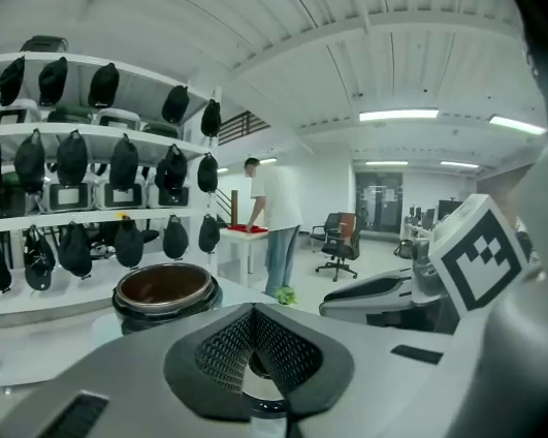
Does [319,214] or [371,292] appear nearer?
[371,292]

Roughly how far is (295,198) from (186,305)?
1.495m

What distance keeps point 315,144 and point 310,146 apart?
15.3 centimetres

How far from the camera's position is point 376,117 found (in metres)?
1.929

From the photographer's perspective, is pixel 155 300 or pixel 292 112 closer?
pixel 155 300

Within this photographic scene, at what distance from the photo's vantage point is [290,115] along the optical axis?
277.3 cm

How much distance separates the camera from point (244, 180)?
4854 mm

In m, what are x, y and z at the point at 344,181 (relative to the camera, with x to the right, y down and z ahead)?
(1.825, -0.975, 3.917)

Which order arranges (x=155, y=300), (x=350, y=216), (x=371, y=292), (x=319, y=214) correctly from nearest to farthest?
(x=371, y=292)
(x=155, y=300)
(x=350, y=216)
(x=319, y=214)

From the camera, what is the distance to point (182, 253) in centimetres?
80.8

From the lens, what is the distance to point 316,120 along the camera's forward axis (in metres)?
2.907

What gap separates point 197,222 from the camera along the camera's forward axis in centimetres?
125.1

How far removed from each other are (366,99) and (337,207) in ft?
8.292

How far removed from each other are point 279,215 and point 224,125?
15.197 feet

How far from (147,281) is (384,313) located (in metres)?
0.493

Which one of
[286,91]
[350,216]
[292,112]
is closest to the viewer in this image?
[286,91]

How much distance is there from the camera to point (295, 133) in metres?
3.249

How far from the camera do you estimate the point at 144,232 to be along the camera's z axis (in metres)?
1.387

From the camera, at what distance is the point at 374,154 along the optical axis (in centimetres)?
396.1

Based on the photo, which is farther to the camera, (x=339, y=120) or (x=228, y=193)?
(x=228, y=193)

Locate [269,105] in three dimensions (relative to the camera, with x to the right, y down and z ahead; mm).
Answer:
(-21, -1966, 2406)

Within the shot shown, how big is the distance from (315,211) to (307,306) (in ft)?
9.813

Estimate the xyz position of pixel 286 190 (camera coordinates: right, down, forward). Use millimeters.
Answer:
(124, -281, 1541)
